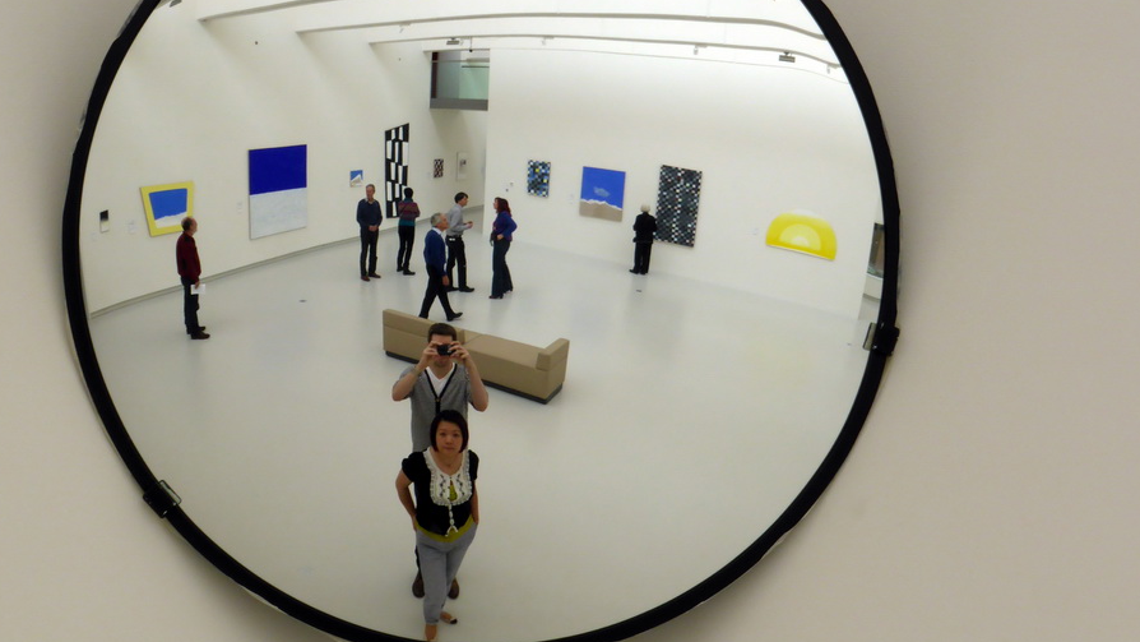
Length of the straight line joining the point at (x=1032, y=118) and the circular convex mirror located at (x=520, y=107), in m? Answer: My estimate is 0.397 m.
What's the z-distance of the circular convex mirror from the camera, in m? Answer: The circular convex mirror sits about 0.733 m away.
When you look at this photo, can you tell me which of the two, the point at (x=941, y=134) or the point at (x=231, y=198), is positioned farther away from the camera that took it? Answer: The point at (x=231, y=198) is the farther one.
